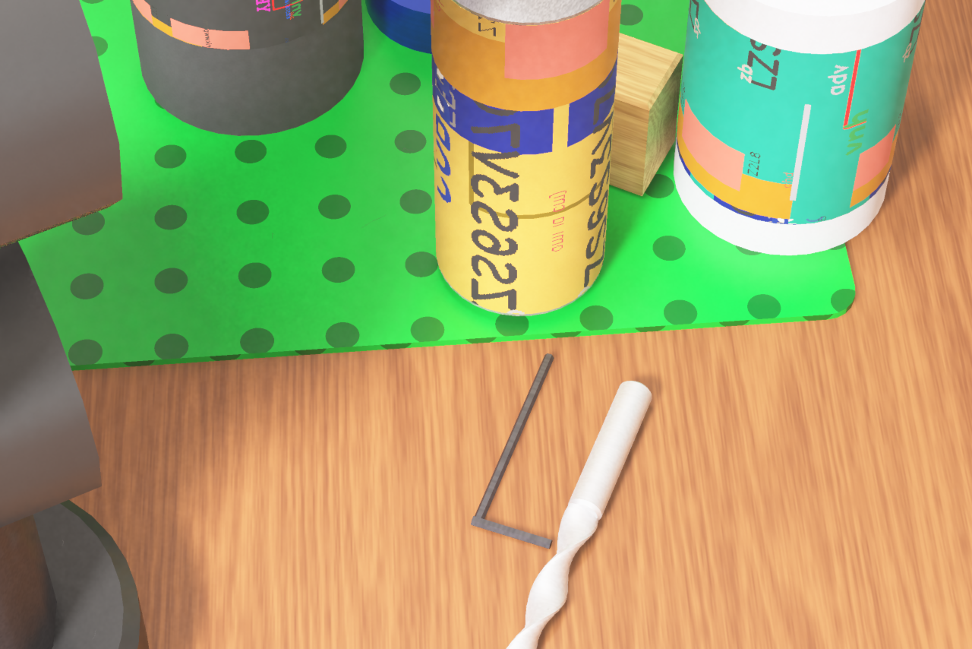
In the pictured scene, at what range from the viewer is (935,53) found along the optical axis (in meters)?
0.80

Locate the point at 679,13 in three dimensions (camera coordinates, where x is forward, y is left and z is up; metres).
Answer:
(0.806, -0.067, 0.107)

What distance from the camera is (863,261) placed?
0.74m

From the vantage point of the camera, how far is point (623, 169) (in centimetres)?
74.7

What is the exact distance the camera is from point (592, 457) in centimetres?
68.3

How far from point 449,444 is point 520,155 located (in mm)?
94

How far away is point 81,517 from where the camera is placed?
25.20 inches

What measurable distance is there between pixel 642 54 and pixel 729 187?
0.05m

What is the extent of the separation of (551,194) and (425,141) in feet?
0.34

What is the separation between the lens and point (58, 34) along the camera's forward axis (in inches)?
13.48

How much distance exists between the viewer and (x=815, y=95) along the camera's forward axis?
68.2 cm

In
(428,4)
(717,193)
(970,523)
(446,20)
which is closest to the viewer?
(446,20)

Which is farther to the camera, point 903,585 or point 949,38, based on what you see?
point 949,38

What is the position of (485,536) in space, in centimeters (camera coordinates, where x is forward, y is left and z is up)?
(67.8, 0.0, -6.1)

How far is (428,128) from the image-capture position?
772mm

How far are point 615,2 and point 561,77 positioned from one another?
25 millimetres

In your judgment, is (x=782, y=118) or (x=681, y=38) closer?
(x=782, y=118)

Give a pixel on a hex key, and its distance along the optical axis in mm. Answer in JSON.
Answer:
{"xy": [504, 463], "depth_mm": 690}
